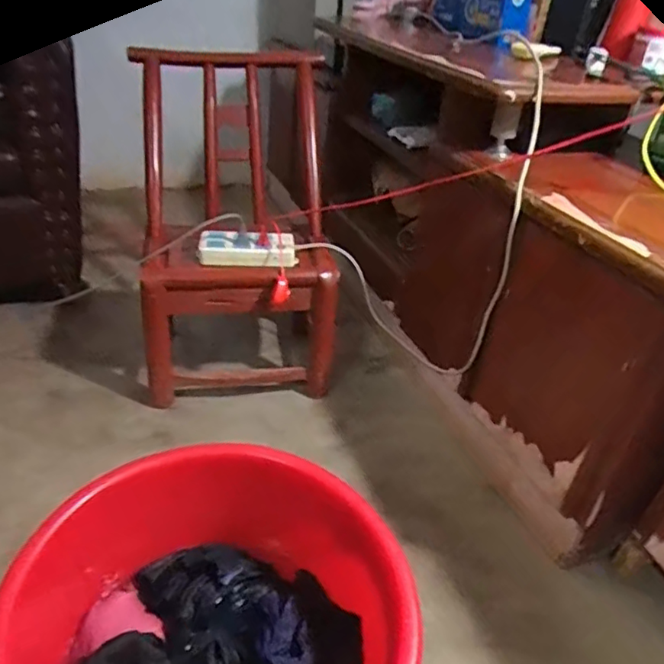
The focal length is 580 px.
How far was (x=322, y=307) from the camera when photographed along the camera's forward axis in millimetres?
1178

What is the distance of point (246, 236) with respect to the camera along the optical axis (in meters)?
1.139

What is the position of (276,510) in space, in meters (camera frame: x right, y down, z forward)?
(-0.065, 0.209, 0.672)

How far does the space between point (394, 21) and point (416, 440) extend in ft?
4.314

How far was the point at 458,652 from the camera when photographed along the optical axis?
845mm

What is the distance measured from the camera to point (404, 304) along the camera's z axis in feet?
4.656

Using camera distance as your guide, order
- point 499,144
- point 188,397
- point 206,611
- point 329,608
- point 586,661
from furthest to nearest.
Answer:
point 188,397 > point 499,144 > point 586,661 > point 329,608 > point 206,611

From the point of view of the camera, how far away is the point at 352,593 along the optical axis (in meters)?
0.611

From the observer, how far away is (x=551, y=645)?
33.68 inches

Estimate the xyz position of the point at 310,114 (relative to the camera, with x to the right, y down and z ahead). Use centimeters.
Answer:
(-4.7, -47.5, 125.3)

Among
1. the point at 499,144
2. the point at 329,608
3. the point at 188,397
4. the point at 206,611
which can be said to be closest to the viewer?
the point at 206,611

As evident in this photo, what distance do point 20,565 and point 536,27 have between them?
1435 mm

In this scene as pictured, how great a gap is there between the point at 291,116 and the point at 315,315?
1.042 m

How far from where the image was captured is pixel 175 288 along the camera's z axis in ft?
3.605

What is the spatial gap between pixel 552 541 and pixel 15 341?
1130mm

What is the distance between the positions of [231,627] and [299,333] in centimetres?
92.7

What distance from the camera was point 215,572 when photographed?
2.064ft

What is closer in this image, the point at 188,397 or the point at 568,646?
the point at 568,646

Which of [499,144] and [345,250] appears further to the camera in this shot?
[345,250]

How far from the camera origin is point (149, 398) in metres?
1.258

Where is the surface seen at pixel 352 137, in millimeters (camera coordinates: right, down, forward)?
(49, -457, 1352)

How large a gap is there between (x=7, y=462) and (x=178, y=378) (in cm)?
34.6

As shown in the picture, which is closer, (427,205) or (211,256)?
(211,256)
